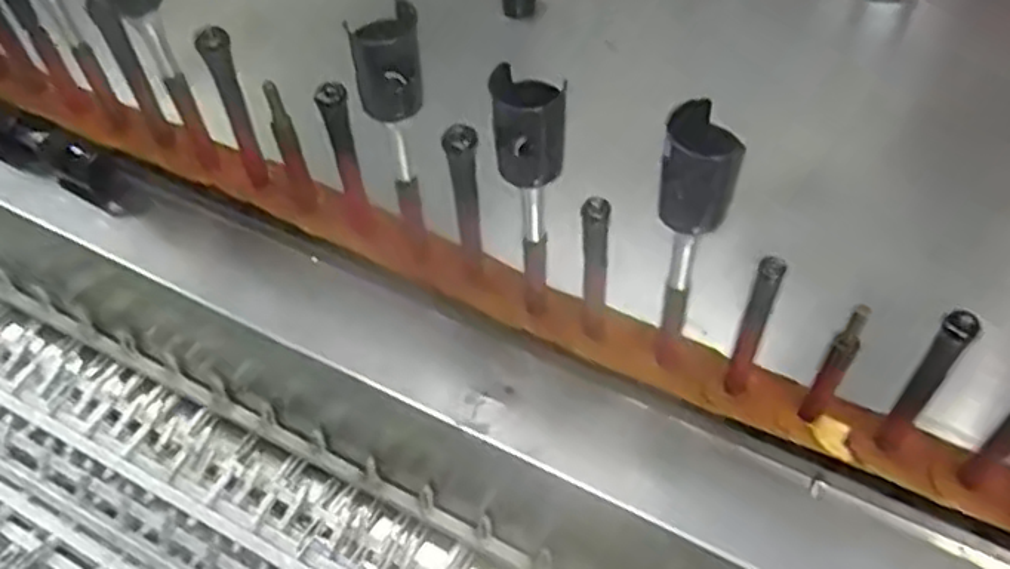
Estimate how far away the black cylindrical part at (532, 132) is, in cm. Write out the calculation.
Edges: (508, 63), (508, 183)
Actual span ~ 6.9 cm
Span in pixels = 183 - 63 = 120 px
Focal length ~ 870 px
Depth = focal length * actual span / span in pixels = 870 * 6.9 / 120 = 50.0 cm
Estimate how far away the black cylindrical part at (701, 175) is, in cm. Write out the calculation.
Edges: (709, 99), (690, 235)
Actual span ~ 7.4 cm
Span in pixels = sqrt((709 - 690)**2 + (235 - 99)**2) = 137 px
Depth = focal length * actual span / span in pixels = 870 * 7.4 / 137 = 47.0 cm
